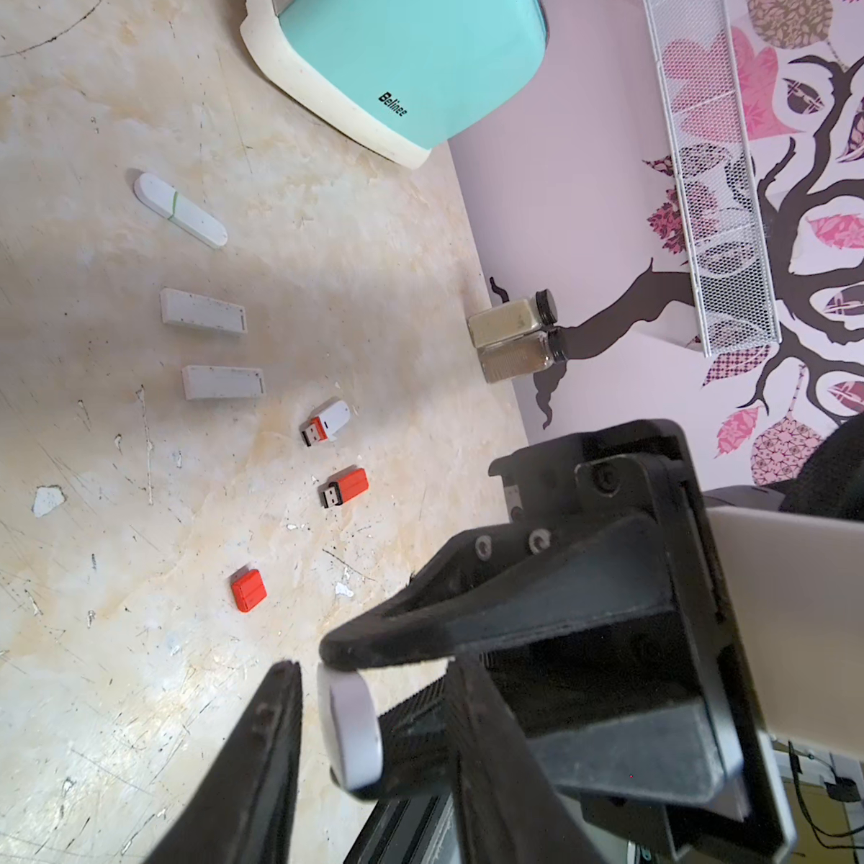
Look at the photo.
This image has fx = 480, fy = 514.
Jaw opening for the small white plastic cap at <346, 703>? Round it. About 0.01 metres.
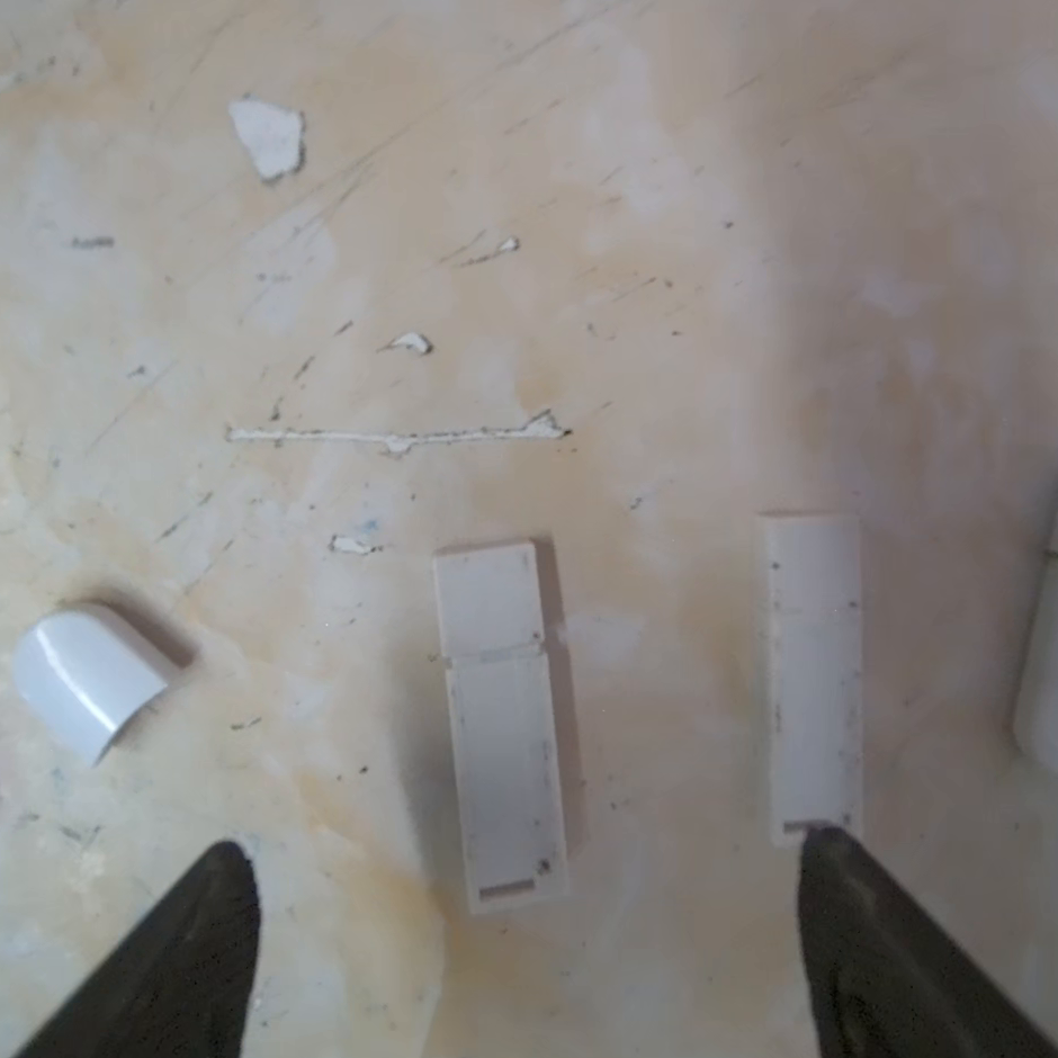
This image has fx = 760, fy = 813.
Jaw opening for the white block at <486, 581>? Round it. About 0.02 metres.
